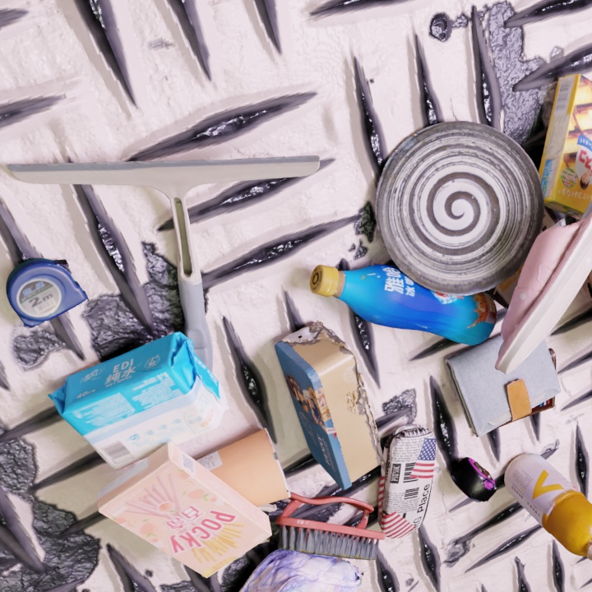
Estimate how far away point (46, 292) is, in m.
0.63
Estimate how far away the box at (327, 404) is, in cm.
80.4
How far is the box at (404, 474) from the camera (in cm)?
93.9
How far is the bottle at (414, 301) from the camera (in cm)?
80.3
